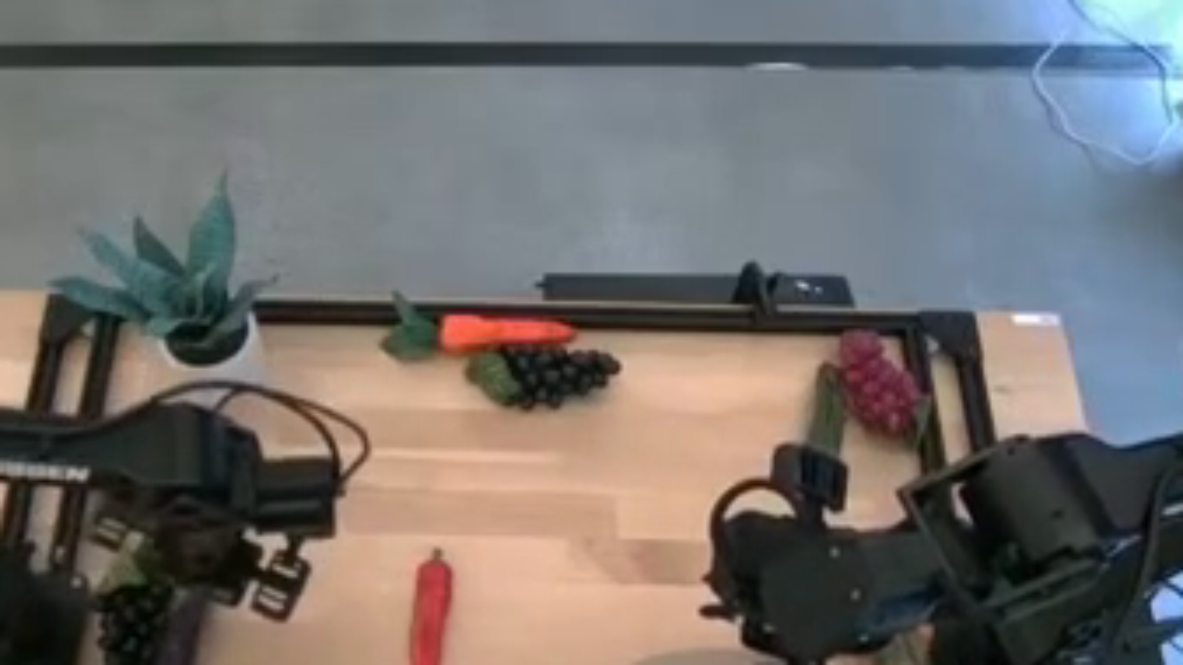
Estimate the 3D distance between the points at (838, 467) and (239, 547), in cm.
48.6
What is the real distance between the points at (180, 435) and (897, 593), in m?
0.465
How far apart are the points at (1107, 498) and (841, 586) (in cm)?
14.0
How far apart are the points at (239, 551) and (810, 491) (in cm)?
47.2
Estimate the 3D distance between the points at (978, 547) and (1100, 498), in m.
0.065
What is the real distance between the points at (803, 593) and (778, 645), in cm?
11.9
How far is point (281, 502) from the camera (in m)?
0.824
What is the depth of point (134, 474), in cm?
73.0
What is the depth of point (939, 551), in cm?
56.9
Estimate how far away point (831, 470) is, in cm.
71.3
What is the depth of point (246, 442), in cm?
82.5
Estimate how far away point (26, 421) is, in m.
0.714
